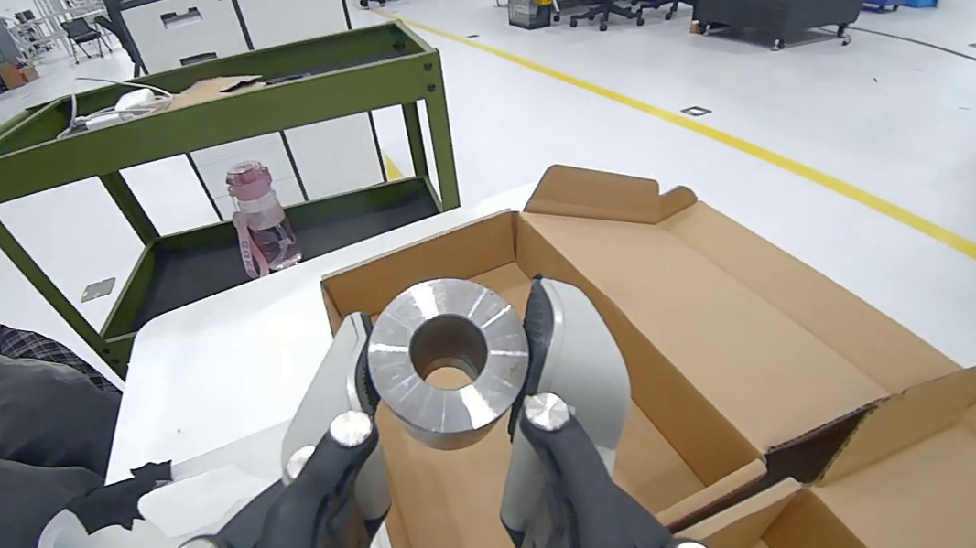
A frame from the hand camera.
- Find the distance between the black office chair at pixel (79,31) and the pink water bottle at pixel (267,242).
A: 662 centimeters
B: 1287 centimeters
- A
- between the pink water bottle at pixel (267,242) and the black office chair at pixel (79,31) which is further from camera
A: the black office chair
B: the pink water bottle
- A
